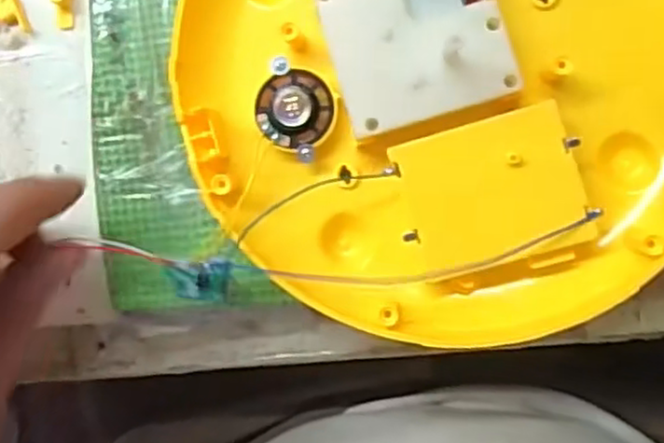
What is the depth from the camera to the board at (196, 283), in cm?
23.9
